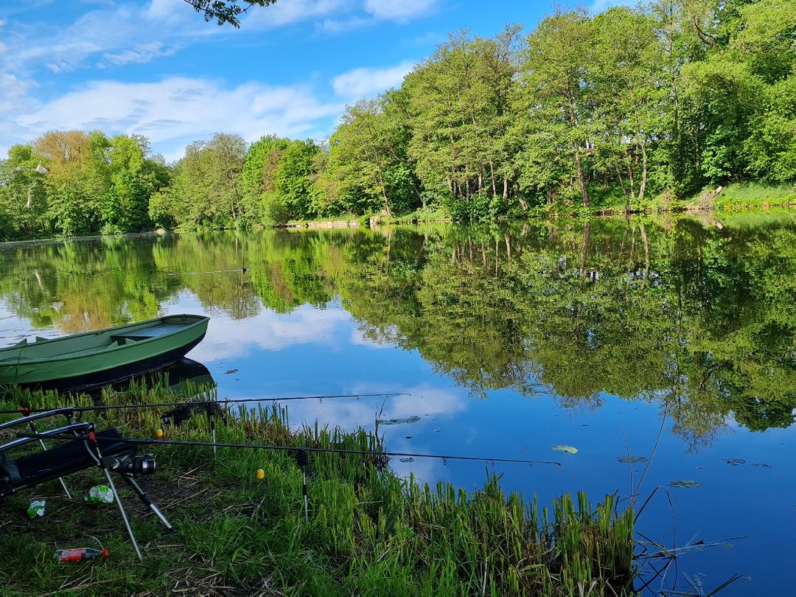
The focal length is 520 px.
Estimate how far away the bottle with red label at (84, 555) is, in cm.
323.2
